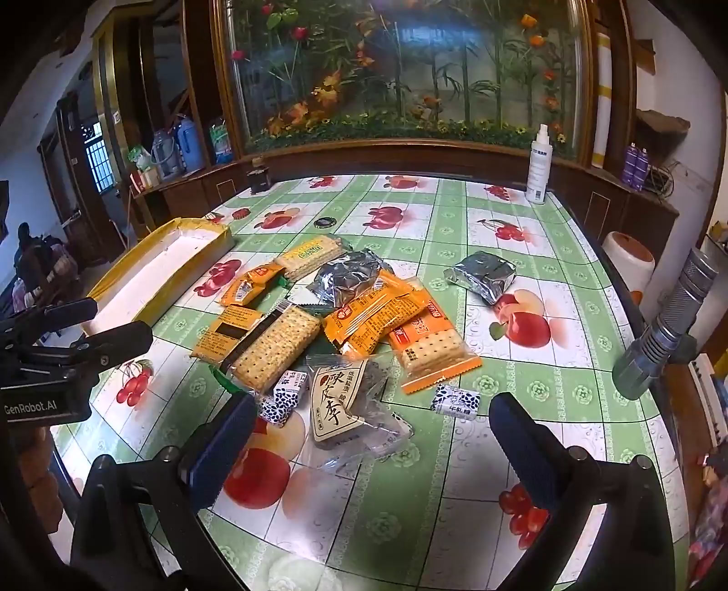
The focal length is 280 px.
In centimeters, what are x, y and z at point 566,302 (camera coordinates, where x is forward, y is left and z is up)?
(27.5, -23.1, 1.3)

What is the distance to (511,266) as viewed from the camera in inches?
11.43

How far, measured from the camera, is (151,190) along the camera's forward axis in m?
1.324

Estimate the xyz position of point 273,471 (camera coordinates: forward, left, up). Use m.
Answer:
(0.175, 0.073, -0.117)

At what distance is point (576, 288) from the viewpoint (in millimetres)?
291

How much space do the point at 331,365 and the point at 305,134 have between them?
1.375 metres

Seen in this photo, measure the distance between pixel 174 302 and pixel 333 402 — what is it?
319 mm

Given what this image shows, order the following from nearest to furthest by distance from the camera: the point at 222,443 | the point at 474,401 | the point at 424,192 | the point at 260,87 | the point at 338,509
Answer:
the point at 222,443 → the point at 338,509 → the point at 474,401 → the point at 424,192 → the point at 260,87

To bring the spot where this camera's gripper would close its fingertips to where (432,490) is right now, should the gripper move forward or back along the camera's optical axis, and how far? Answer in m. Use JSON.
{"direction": "forward", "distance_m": 0.030}

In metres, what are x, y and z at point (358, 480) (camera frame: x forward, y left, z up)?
(0.170, 0.009, -0.116)

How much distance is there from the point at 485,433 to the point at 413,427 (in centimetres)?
5.5

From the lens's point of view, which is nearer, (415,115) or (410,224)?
(410,224)

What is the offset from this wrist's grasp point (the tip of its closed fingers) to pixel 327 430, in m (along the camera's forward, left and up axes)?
(0.038, 0.029, -0.039)

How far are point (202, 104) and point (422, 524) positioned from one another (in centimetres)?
194.1

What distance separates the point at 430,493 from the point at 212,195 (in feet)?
5.624

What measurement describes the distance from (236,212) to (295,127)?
0.959m

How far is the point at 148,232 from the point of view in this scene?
1685mm

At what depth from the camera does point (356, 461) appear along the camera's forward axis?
180 millimetres

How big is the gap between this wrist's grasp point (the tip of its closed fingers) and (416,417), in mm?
91

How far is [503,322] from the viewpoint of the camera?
26.3cm

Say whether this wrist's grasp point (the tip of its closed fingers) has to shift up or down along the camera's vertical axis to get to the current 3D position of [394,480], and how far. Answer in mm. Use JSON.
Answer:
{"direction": "down", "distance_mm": 78}

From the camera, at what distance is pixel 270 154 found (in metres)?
1.225

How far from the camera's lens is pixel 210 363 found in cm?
23.9

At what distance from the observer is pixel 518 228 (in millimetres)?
406

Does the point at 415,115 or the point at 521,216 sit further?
the point at 415,115

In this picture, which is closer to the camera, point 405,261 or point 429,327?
point 429,327

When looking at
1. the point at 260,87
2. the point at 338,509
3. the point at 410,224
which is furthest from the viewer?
the point at 260,87
